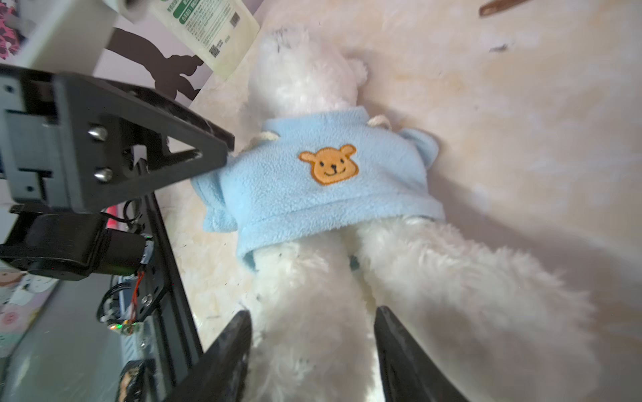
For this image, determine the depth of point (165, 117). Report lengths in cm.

12.8

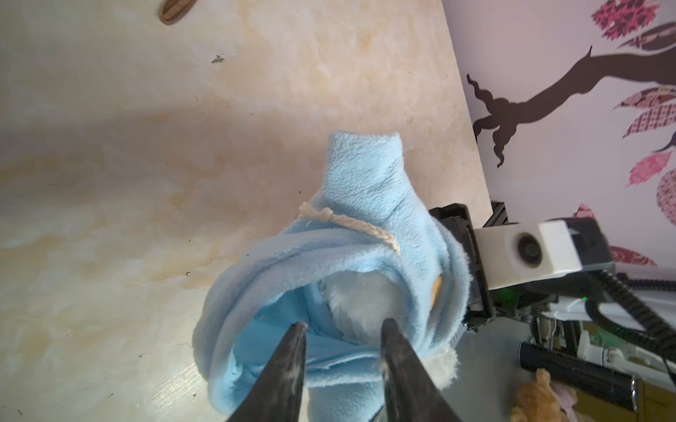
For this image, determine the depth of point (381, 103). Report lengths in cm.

40.5

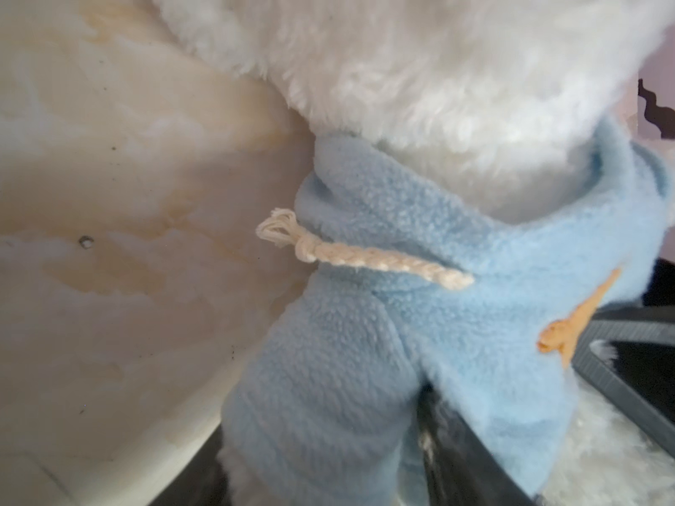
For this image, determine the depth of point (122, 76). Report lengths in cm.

8.5

